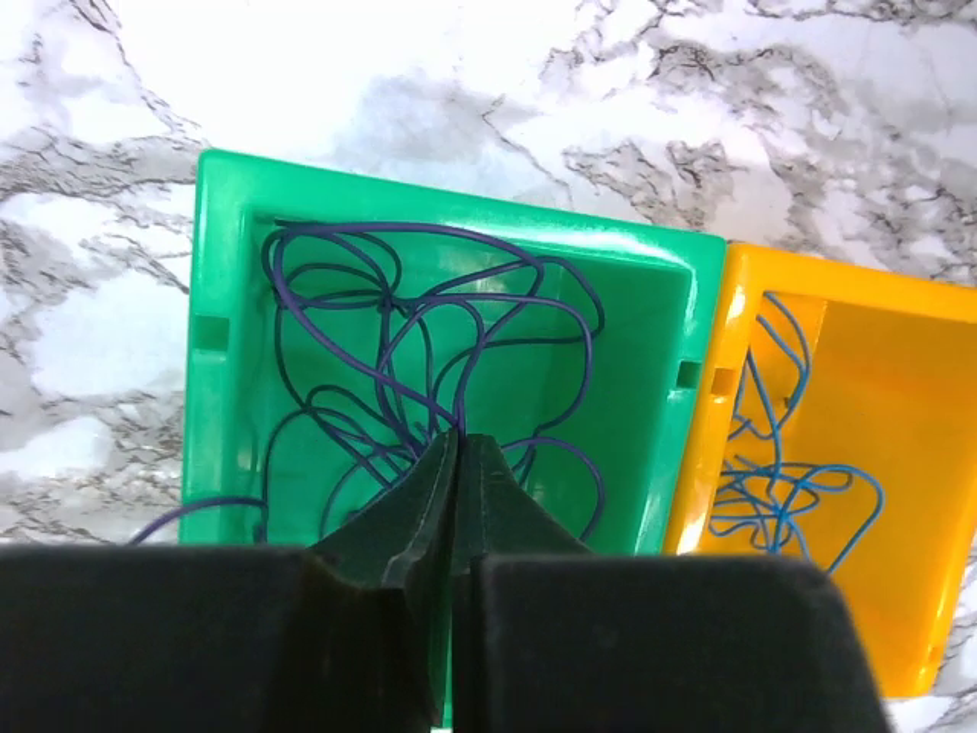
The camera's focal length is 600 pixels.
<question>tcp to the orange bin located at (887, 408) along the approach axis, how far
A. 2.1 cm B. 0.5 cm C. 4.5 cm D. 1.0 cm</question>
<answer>C</answer>
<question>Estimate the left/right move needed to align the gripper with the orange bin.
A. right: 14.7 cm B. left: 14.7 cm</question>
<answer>A</answer>
